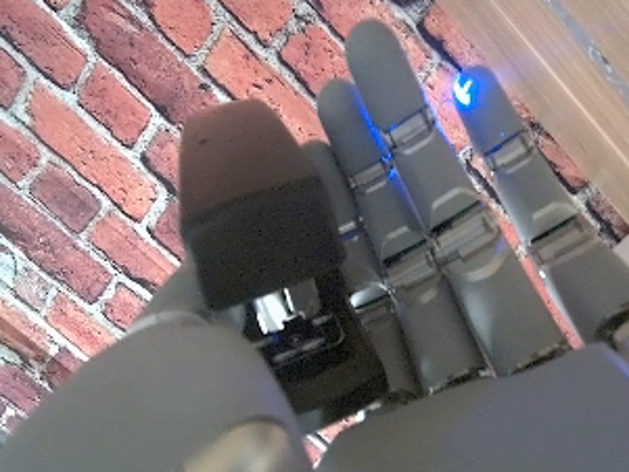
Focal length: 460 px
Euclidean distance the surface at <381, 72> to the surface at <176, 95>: 54.2 centimeters
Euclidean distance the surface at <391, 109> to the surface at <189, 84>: 53.7 centimeters
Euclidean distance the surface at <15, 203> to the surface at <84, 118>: 15.1 centimeters
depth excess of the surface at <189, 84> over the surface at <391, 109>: 49.3 centimeters
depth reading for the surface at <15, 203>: 67.6 centimeters
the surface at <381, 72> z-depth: 10.6 centimeters
